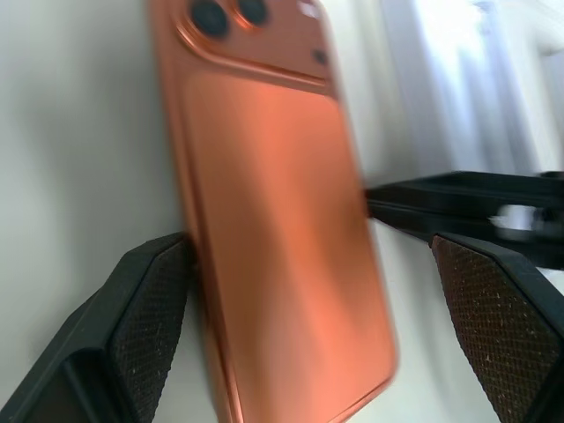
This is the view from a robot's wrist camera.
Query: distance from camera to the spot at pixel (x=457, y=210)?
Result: ~0.124 meters
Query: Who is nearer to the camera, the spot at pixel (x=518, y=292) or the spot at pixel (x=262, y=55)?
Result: The spot at pixel (x=518, y=292)
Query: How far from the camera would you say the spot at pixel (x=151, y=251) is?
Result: ~0.075 meters
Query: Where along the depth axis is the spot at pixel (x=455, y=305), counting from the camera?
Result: ~0.088 meters
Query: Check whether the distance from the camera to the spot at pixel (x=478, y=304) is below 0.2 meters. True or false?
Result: True
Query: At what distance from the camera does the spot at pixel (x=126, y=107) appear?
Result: ~0.092 meters
